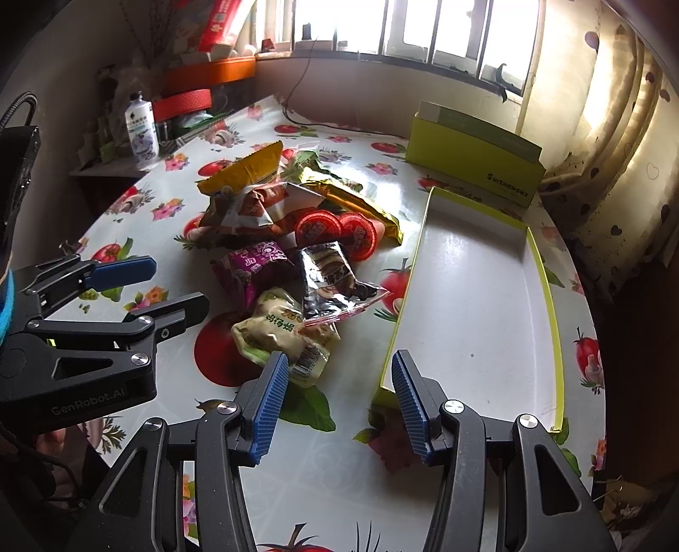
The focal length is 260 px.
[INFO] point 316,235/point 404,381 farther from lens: point 316,235
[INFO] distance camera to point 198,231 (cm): 27.7
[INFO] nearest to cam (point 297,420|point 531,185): point 297,420
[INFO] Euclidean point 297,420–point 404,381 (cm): 9.8
